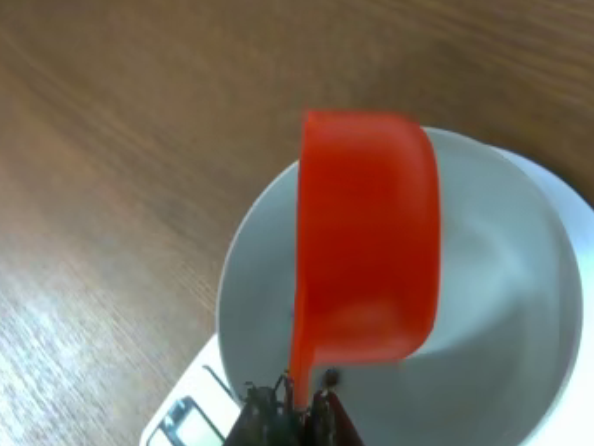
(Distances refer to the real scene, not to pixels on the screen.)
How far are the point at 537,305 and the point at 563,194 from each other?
0.048 meters

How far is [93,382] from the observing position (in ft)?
1.072

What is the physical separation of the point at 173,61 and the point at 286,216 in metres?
0.209

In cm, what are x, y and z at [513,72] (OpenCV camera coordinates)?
(10.7, -7.5, 27.7)

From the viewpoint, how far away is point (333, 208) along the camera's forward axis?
0.324 ft

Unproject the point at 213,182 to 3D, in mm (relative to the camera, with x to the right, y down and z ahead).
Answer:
(-49, -24, 334)

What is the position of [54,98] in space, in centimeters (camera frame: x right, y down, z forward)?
(-18.1, -9.3, 42.2)

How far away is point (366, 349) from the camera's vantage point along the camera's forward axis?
0.332 feet

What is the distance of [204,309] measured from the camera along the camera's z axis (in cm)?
30.9

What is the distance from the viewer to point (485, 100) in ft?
0.915

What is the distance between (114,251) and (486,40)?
24.6 centimetres

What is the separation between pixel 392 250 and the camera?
0.098 meters

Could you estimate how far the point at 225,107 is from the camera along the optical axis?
1.142ft

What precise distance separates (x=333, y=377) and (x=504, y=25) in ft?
0.649

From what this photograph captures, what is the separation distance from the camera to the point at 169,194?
0.345m

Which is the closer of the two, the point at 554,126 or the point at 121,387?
the point at 554,126

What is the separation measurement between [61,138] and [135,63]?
75 millimetres

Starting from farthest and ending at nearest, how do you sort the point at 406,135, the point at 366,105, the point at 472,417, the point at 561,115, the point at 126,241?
1. the point at 126,241
2. the point at 366,105
3. the point at 561,115
4. the point at 472,417
5. the point at 406,135

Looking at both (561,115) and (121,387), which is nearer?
(561,115)

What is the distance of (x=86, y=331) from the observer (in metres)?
0.340

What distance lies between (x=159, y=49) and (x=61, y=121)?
0.090 meters

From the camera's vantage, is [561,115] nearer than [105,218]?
Yes

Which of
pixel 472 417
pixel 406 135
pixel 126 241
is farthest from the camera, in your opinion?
pixel 126 241
